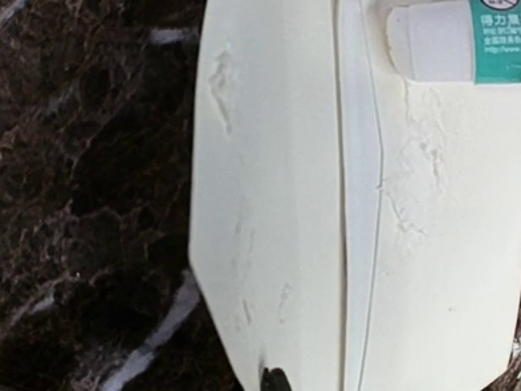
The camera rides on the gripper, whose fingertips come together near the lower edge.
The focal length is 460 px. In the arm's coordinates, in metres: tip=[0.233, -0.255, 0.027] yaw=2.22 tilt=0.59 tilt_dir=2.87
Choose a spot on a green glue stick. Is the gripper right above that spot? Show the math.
Green glue stick: pixel (479, 39)
Where the gripper would land: (238, 363)
Error right in the picture ≈ 0.052 m
Error up in the picture ≈ 0.079 m
Picture right, in the arm's axes = (cos(yaw), sin(yaw)) = (cos(2.22), sin(2.22)) = (-0.605, 0.797)
Picture up, in the arm's axes = (-sin(yaw), cos(yaw)) = (-0.797, -0.605)
Move = error right * picture right + error up * picture up = 0.052 * (-0.605, 0.797) + 0.079 * (-0.797, -0.605) = (-0.094, -0.006) m
Target = tip + move = (0.233, -0.255) + (-0.094, -0.006) = (0.139, -0.261) m
Distance to move = sqrt((-0.094)^2 + (-0.006)^2) = 0.094 m
Lined up (within 0.02 m)? 0.094 >= 0.02, so no
